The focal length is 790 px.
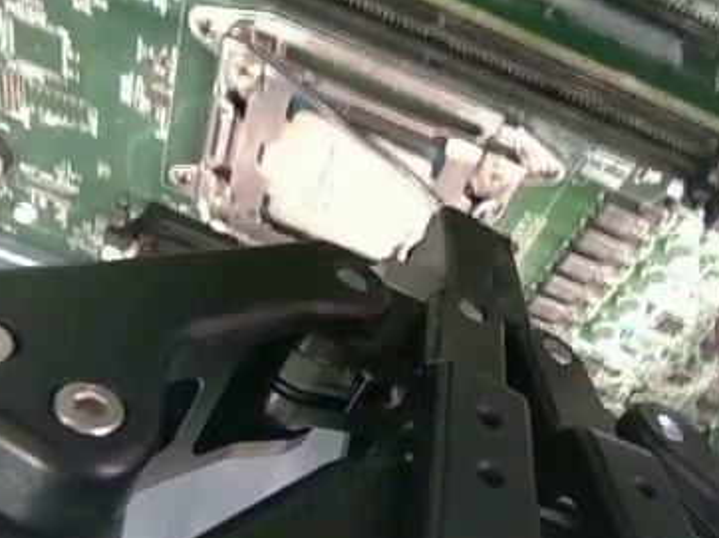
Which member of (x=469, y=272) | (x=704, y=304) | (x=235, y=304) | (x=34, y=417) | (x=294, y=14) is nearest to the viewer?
(x=34, y=417)

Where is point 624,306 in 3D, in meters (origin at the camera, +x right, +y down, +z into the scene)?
(0.080, 0.011, 0.233)

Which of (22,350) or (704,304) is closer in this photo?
(22,350)

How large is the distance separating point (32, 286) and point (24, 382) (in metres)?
0.01

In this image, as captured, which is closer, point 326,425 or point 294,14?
point 326,425

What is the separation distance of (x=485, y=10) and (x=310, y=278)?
0.07 meters

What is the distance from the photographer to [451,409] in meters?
0.09

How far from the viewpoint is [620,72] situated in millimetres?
147

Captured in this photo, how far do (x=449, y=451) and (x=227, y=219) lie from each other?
175mm

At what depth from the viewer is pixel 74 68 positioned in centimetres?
22.6

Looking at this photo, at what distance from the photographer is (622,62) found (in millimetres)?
149

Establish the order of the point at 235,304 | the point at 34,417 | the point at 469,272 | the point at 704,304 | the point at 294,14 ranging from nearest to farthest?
the point at 34,417 < the point at 235,304 < the point at 469,272 < the point at 294,14 < the point at 704,304

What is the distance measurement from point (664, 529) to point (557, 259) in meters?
0.15

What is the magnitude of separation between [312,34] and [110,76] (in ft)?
0.21

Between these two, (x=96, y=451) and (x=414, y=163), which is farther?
(x=414, y=163)

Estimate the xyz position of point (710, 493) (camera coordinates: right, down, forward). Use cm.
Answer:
(4.7, 3.0, 10.2)

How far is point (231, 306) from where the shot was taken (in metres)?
0.10

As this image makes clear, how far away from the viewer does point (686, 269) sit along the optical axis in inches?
8.28

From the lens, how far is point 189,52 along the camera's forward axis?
211 millimetres

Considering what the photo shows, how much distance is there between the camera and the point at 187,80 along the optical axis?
0.22 m

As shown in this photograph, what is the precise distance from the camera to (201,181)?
9.39 inches

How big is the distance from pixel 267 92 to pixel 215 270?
0.376ft

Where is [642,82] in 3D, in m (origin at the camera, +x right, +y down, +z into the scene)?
(0.054, -0.036, 0.147)
